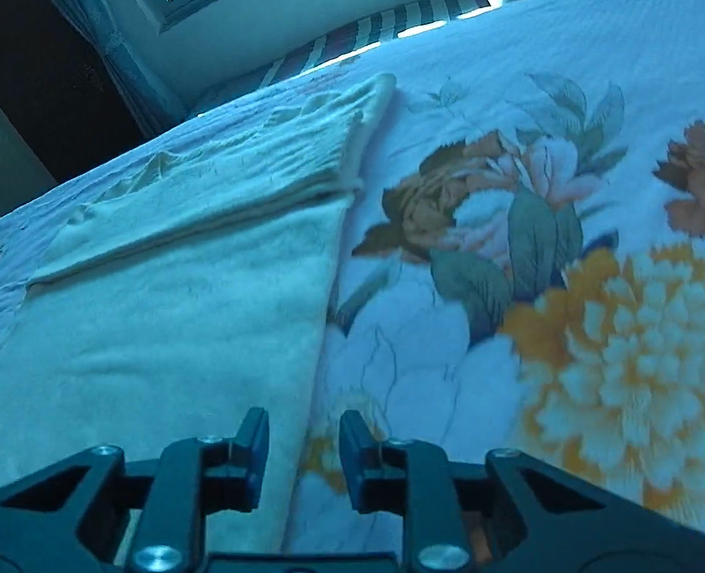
**Question:** At what distance from the camera does the sweater at (185,319) appear? No need to be exact. Reply in plain English.
**Answer:** 27 cm, roughly.

**Question:** Quick sanity check: the dark doorway at (23,27) more than 300 cm out from the camera? Write 1 for yes and 0 for no.
**Answer:** 0

**Question:** Compare pixel (380,220) with the bedspread at (607,189): which one is closer to the camera? Reply in plain English.
**Answer:** Closer: the bedspread at (607,189)

**Question:** Which of pixel (2,366) or pixel (385,419) is the shorter distance from the camera? Reply in plain English.
**Answer:** Pixel (385,419) is in front.

**Question:** Depth estimate for pixel (439,241), please. No need to be exact. Reply in plain English.
**Answer:** Depth: 23 cm.

**Question:** is pixel (480,331) closer than 35 cm to the camera
Write 1 for yes and 0 for no.
**Answer:** 1

**Question:** Under 60 cm from the camera, pixel (100,255)? Write 1 for yes and 0 for no.
**Answer:** 1

